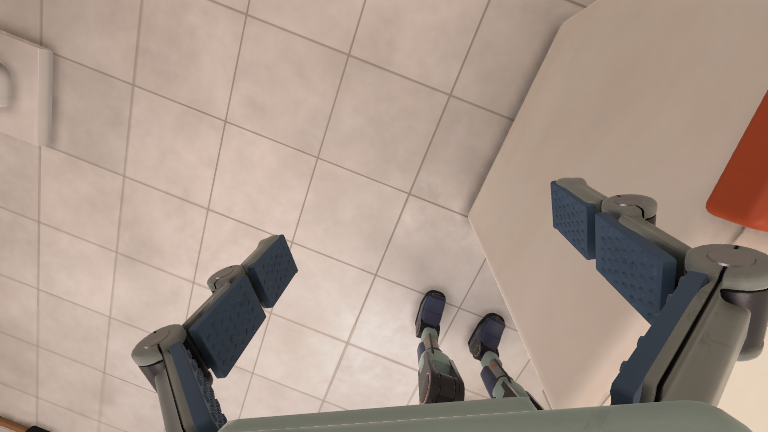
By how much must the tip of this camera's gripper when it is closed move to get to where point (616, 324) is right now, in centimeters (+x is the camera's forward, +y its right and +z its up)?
(18.5, 24.0, -11.2)

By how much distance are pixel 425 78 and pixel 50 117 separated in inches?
56.45

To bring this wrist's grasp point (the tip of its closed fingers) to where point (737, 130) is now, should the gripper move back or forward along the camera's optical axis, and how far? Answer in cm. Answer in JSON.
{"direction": "forward", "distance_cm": 13.4}

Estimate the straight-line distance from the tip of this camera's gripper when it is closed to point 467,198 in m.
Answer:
1.034

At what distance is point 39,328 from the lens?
5.223 feet

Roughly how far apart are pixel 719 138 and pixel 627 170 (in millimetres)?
113

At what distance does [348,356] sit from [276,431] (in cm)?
150.9

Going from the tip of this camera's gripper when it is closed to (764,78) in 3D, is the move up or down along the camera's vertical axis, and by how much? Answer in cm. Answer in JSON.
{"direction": "up", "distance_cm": 13.4}

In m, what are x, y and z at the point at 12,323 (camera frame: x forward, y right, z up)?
(1.603, -1.844, -0.534)

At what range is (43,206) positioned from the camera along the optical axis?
54.18 inches

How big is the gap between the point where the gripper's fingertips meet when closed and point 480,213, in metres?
0.886

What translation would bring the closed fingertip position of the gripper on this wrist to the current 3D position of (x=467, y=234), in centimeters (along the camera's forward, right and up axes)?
(103.1, 29.6, -6.1)

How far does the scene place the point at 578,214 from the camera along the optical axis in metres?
0.129

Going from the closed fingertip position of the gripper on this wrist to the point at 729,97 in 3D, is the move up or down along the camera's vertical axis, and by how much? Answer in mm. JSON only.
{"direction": "up", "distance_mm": 127}

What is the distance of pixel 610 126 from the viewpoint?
1.663 ft

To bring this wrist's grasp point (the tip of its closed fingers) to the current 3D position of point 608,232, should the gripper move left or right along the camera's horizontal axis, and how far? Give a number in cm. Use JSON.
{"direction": "right", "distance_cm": 6.0}

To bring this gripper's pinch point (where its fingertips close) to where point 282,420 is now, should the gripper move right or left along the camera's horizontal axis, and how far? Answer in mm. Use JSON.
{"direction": "left", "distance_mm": 32}

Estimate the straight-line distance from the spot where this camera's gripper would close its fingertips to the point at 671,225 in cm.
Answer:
32.7

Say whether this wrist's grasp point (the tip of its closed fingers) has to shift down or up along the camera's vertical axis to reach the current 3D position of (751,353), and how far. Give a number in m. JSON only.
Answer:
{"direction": "down", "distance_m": 0.026}

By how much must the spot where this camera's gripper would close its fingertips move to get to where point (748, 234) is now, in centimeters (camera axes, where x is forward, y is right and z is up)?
(11.5, 30.7, -0.9)
